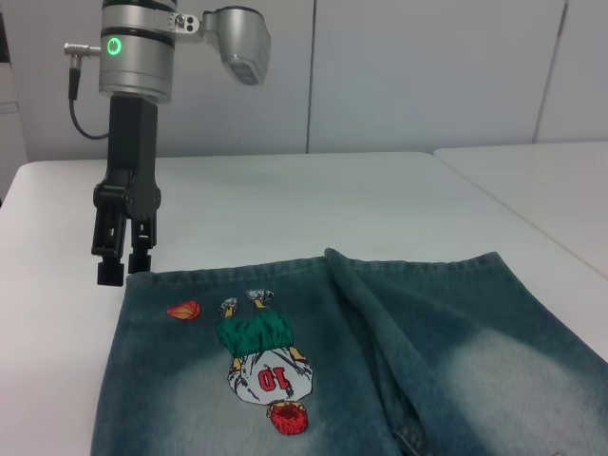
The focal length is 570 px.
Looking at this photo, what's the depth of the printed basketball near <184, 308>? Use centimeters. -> 47.6 cm
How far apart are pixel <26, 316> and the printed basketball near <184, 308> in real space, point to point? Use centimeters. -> 12.2 cm
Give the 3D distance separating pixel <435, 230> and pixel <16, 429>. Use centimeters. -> 44.7 cm
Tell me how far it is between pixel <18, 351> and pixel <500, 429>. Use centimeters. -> 33.9 cm
